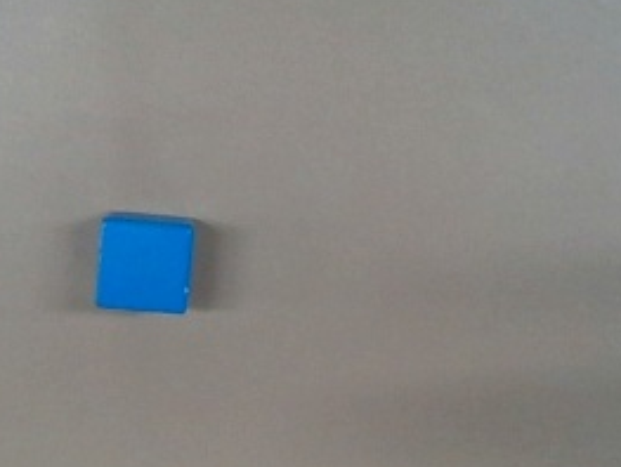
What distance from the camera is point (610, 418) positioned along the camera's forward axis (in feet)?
1.902

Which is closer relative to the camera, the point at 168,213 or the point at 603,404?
the point at 168,213

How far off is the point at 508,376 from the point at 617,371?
6.7cm

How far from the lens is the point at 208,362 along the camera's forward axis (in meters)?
0.552

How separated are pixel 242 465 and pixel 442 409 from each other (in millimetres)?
129

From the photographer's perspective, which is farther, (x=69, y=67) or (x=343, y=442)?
(x=343, y=442)

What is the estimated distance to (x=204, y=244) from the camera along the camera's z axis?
0.543 metres

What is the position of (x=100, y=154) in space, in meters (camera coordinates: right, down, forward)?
(-0.124, -0.046, 0.531)

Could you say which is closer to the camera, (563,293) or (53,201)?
(53,201)

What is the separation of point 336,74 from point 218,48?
7.0cm

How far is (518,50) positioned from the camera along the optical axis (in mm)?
546

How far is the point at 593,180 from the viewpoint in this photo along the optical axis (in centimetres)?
56.0

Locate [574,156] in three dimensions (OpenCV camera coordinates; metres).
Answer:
(0.154, -0.045, 0.557)

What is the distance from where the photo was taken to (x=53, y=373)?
54.4cm

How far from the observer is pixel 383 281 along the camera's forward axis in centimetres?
55.6

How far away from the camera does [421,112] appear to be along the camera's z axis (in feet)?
1.790

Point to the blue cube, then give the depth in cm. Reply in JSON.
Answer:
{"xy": [145, 262], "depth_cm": 48.9}

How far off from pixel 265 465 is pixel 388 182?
0.623 ft
